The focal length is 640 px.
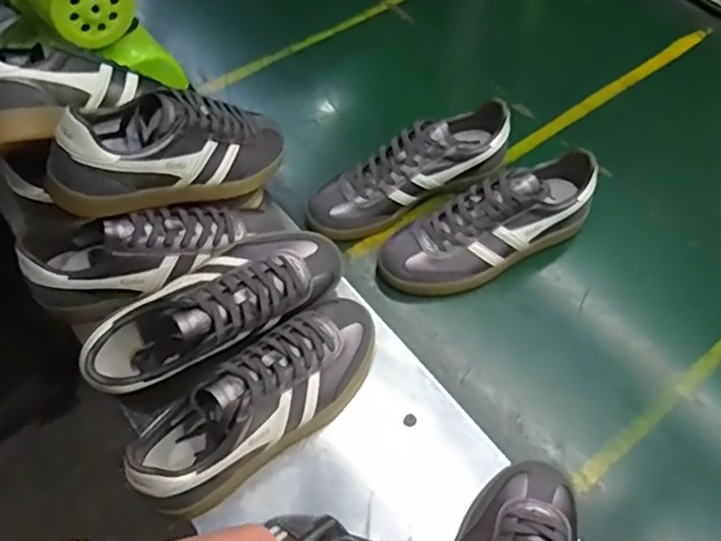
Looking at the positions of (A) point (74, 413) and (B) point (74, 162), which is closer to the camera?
(B) point (74, 162)

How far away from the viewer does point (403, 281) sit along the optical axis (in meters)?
0.73

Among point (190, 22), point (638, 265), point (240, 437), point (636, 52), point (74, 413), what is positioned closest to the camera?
point (240, 437)

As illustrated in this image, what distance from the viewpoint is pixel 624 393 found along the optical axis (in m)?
0.66

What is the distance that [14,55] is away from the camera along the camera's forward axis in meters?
0.77

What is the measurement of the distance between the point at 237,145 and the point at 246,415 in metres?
0.29

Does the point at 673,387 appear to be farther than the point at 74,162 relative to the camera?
Yes

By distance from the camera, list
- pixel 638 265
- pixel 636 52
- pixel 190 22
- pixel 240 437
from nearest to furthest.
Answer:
pixel 240 437 < pixel 638 265 < pixel 636 52 < pixel 190 22

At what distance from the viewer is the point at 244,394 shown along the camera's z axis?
537 millimetres

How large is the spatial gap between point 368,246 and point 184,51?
3.861 feet

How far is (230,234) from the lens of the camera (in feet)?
2.20

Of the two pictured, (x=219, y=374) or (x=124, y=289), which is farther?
(x=124, y=289)

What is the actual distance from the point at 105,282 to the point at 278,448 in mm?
240

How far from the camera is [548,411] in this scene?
0.66 metres

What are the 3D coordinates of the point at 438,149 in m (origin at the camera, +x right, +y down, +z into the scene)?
(0.091, -0.140, 0.737)

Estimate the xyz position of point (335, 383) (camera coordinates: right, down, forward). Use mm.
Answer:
(-24, 108, 605)

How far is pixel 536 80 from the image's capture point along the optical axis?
4.424 feet

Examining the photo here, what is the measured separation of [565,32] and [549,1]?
6.9cm

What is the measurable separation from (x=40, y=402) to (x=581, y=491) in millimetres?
1129

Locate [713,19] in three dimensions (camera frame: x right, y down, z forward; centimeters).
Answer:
(56.9, -40.4, 102.4)

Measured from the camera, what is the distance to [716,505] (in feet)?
2.05

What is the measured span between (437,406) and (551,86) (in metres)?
0.92

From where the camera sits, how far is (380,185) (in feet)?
2.42
